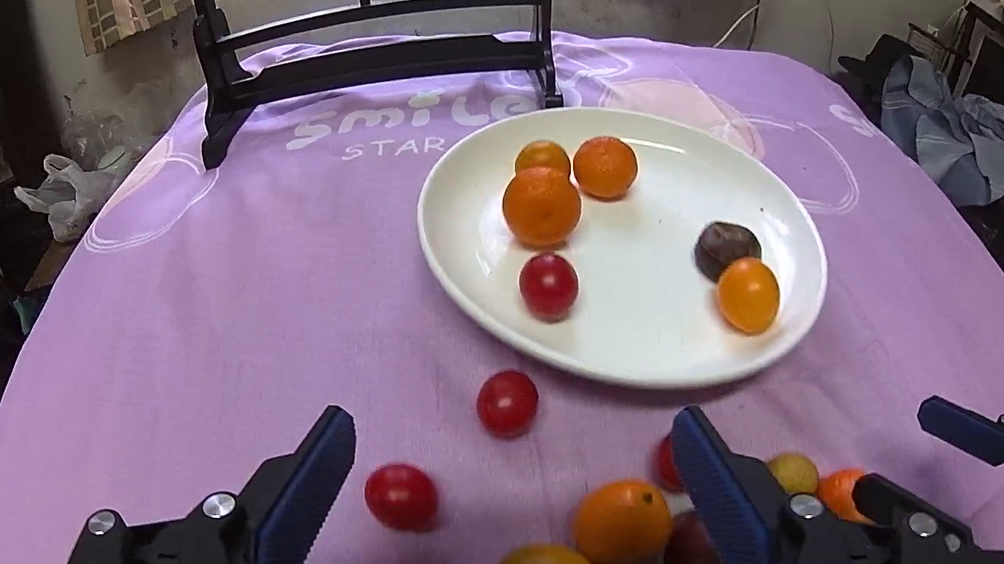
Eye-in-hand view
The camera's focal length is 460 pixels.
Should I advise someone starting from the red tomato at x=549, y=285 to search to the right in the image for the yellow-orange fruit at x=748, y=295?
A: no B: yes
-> B
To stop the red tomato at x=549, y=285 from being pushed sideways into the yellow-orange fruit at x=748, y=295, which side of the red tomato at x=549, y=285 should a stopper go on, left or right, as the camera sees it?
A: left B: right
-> B
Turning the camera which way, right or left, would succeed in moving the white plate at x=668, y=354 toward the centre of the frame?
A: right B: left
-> A
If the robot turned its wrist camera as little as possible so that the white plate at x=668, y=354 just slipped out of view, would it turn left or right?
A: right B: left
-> B
